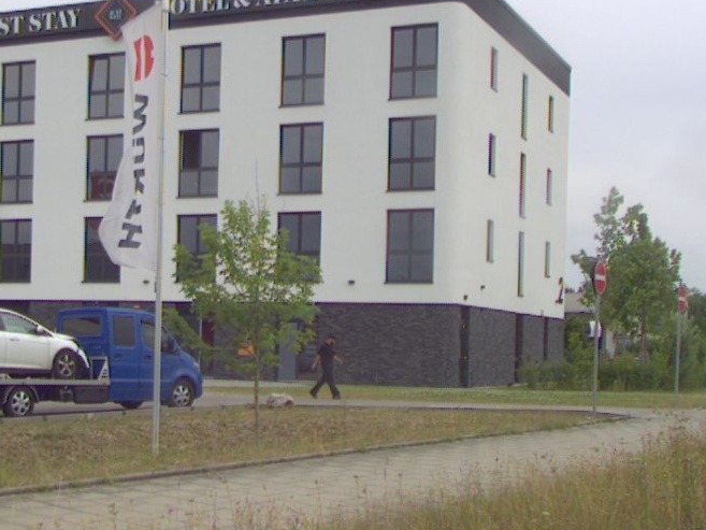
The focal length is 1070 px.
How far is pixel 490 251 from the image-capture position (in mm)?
42025

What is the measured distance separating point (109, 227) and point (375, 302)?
75.4 feet

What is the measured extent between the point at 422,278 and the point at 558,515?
30.7 meters

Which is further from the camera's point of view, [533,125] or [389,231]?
[533,125]

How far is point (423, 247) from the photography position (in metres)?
38.8

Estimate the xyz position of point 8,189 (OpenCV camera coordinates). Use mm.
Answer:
(-14306, -3072, 43154)

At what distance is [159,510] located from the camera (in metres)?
7.99

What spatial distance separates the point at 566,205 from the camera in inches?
2083

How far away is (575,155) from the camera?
54.1m

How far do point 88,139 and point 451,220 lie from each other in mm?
14823

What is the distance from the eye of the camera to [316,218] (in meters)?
40.1

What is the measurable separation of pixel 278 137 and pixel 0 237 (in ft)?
41.3

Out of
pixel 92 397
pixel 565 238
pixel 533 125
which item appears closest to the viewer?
pixel 92 397

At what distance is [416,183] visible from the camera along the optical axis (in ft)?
128

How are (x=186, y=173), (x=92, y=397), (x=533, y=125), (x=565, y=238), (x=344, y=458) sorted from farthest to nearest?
(x=565, y=238) > (x=533, y=125) > (x=186, y=173) > (x=92, y=397) > (x=344, y=458)

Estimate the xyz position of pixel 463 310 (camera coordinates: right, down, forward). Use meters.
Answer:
(3.79, 1.56, 38.87)

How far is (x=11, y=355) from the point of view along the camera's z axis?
20.2 m

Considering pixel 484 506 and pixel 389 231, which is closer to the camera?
pixel 484 506

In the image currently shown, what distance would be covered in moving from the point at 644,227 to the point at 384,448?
3372 cm

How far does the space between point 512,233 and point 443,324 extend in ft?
24.5

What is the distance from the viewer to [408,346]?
127ft

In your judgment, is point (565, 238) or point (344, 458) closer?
point (344, 458)

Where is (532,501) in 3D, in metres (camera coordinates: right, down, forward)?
(1.37, 1.78, 8.55)
